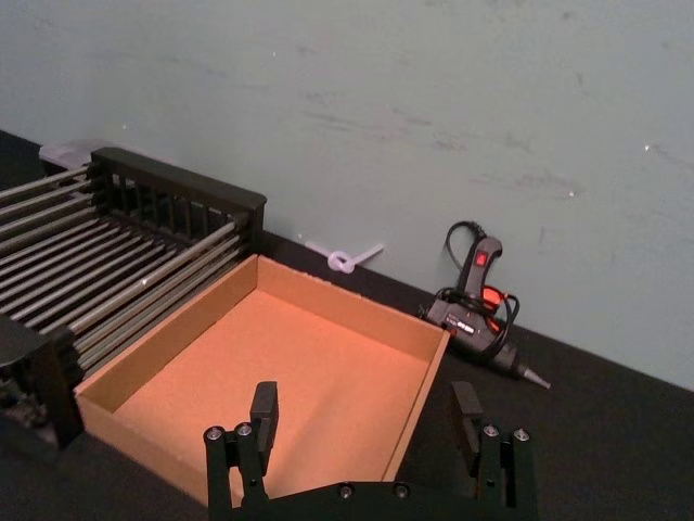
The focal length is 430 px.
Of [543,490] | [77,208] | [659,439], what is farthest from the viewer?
[77,208]

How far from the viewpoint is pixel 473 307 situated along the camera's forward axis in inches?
15.12

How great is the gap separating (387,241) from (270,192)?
6.16 inches

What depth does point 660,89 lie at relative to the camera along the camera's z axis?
30.8cm

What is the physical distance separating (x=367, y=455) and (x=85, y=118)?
0.611 m

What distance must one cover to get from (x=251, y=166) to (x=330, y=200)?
0.111 metres

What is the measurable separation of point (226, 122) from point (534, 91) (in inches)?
13.14

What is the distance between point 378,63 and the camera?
1.277ft

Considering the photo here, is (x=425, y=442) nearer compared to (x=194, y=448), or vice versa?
(x=194, y=448)

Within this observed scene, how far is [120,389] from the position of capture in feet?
0.976

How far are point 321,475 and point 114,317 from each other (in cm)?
17.6

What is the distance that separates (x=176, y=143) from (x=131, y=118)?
7.9cm

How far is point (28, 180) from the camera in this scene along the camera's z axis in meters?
0.571

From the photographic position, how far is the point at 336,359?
37.0cm

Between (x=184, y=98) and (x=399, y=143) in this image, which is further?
(x=184, y=98)

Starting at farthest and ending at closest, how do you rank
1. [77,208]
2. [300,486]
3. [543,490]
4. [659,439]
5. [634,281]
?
[77,208], [634,281], [659,439], [543,490], [300,486]

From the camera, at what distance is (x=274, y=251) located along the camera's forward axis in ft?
1.655

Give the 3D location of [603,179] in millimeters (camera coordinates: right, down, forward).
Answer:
(210, -72, 350)

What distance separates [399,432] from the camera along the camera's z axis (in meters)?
0.317

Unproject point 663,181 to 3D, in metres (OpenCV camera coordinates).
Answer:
(0.246, -0.067, 0.332)

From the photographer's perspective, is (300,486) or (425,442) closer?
(300,486)

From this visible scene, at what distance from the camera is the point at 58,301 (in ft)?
1.227

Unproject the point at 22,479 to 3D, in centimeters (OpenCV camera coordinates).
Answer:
(-19.6, 12.7, 25.4)
